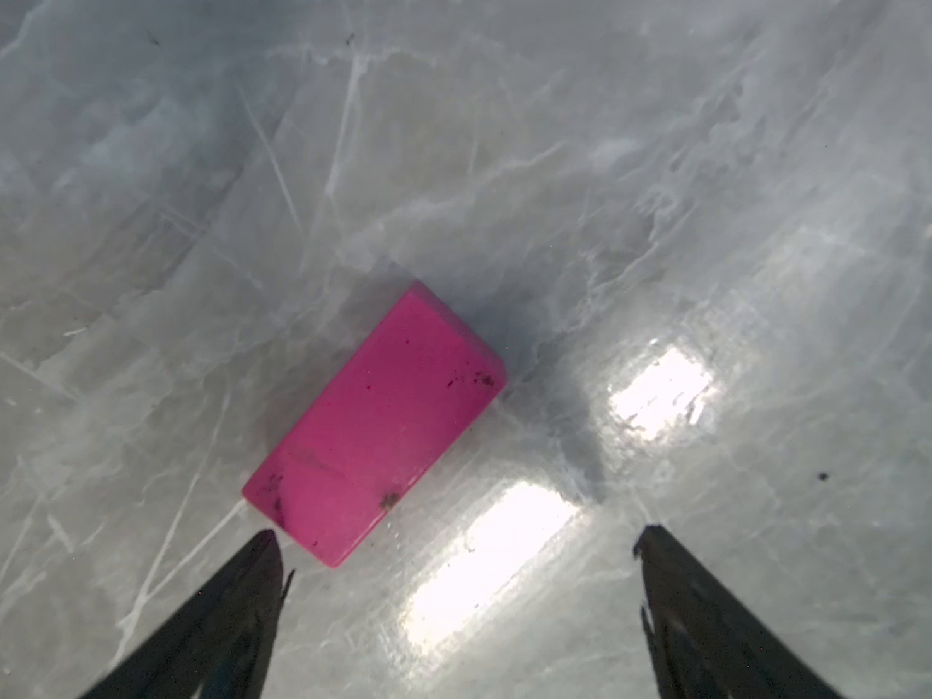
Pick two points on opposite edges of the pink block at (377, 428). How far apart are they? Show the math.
Physical span ≈ 2.8 cm
Endpoints: (327, 385), (426, 469)
Span in pixels = √((426 - 327)² + (469 - 385)²) = 130 px
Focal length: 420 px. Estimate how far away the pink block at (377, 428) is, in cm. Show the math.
Distance = focal length × physical span / span in pixels = 420 × 2.8 / 130 = 9.0 cm
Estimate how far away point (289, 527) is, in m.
0.099
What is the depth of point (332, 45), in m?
0.093
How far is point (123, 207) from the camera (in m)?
0.101
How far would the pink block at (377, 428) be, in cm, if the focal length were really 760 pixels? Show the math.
Distance = focal length × physical span / span in pixels = 760 × 2.8 / 130 = 16.4 cm
